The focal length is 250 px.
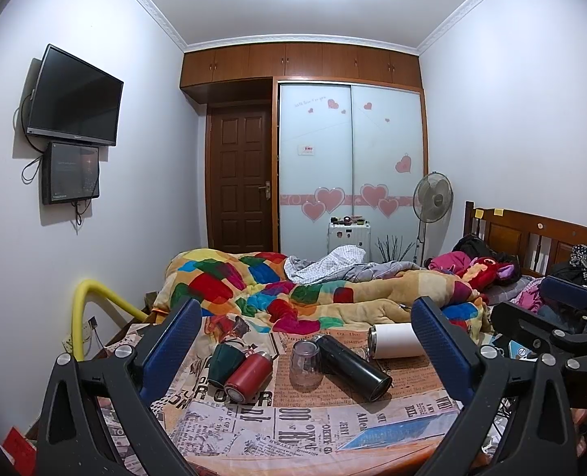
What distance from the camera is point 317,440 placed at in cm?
32.3

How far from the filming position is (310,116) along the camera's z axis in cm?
220.9

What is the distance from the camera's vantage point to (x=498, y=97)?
40.37 inches

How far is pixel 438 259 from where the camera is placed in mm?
1483

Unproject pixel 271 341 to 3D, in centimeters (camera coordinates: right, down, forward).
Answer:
(-7.2, 32.4, 73.6)

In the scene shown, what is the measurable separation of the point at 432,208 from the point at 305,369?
182.3 centimetres

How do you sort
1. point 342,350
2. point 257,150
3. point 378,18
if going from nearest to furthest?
point 342,350 < point 378,18 < point 257,150

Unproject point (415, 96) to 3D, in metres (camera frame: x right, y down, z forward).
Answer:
(1.279, -1.487, 2.105)

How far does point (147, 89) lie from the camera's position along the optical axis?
1522mm

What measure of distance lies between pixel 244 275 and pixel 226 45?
2.36m

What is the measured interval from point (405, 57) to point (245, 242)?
2.93 metres

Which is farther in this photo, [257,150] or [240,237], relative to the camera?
[240,237]

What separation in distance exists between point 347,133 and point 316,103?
0.43m

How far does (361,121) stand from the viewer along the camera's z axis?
2.19 metres

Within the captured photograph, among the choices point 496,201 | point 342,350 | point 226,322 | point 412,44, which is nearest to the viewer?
point 342,350

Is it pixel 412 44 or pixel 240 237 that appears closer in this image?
pixel 412 44

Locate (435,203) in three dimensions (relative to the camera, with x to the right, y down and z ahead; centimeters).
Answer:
(115.8, -27.8, 179.4)

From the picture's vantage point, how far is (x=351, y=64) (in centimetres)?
203.5

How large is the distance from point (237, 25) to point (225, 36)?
10.15 inches

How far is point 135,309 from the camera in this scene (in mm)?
1369

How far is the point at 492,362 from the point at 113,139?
1.76m

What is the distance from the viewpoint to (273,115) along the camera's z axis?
2173mm

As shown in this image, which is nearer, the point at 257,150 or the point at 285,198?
the point at 285,198
